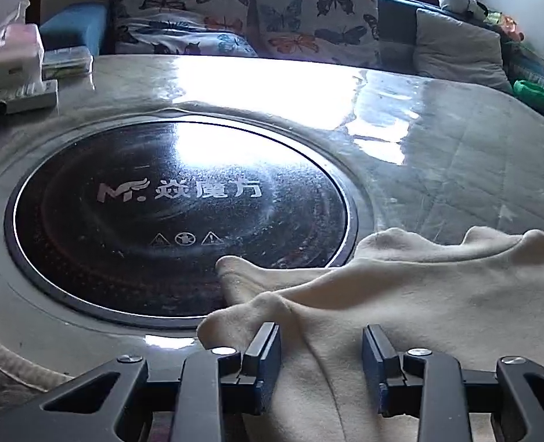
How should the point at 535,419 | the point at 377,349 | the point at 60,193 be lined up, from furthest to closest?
the point at 60,193 > the point at 377,349 > the point at 535,419

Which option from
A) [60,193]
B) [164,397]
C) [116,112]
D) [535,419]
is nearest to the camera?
[535,419]

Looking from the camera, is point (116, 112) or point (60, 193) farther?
point (116, 112)

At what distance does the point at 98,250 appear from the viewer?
9.06 inches

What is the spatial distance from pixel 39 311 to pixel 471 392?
18.8 centimetres

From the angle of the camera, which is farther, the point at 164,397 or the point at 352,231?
the point at 352,231

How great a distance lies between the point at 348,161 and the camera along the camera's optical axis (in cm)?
35.5

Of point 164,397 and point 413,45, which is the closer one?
point 164,397

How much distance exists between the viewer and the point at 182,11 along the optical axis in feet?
5.53

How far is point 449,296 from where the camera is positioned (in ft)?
0.65

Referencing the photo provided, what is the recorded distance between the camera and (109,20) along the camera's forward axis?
1.64 metres

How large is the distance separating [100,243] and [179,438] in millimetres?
188

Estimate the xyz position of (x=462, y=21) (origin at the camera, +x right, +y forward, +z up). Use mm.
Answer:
(1042, 2081, 1142)

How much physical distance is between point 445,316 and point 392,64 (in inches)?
86.11

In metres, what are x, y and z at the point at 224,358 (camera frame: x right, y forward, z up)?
(-0.013, 0.107, -0.035)

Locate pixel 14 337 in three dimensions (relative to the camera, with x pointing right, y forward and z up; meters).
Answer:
(-0.121, 0.170, -0.052)

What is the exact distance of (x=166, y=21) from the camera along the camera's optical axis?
1650mm

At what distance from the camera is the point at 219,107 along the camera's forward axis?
1.362 feet

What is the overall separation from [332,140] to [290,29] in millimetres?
1676

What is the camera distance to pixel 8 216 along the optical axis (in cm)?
23.9

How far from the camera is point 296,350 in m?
0.16

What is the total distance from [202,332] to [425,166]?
278mm

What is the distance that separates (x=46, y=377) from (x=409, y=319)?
0.16 metres
